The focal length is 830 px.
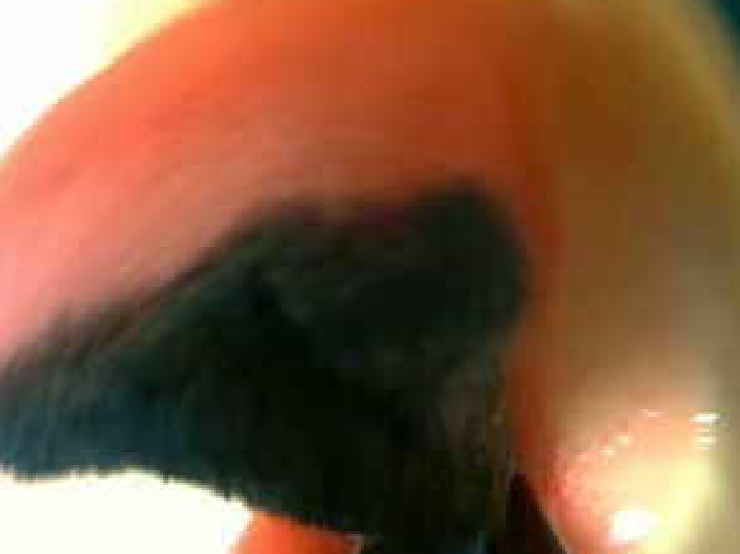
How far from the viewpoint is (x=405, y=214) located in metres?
0.089

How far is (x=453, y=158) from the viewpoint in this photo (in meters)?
0.086

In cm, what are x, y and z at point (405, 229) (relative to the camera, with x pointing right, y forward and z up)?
(0.4, 8.9, 0.5)

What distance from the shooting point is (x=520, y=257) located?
0.294ft

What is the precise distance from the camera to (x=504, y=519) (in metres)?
0.079

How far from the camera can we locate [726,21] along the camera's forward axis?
0.231 feet

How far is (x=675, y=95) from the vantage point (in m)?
0.076

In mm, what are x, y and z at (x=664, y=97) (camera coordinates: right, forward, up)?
(29, 76, 17)

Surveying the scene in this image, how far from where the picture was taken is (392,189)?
0.290ft

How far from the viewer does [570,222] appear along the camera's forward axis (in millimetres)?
87
